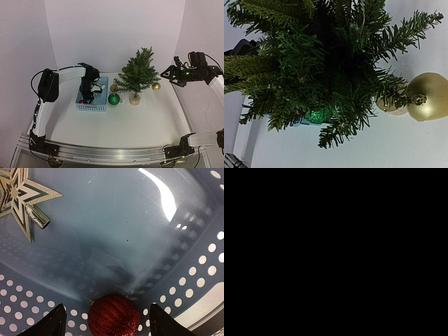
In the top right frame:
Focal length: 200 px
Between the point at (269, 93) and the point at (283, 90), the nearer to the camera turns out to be the point at (283, 90).
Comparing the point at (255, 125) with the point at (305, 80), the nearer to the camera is the point at (305, 80).
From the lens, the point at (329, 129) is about 7.6 in away.
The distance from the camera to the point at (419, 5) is 17.7 in.
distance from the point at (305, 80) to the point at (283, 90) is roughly 1.0 in
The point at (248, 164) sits 27.8 in from the camera.
